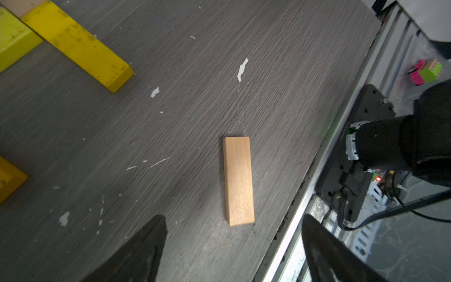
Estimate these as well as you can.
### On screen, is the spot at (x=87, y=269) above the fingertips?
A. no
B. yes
A

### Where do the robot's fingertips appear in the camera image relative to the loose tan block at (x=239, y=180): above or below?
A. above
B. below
B

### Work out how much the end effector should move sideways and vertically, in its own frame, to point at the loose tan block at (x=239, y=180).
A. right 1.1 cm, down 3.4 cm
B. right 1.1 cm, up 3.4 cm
A

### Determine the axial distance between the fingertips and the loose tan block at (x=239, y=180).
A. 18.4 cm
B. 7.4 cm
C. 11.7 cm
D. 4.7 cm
B

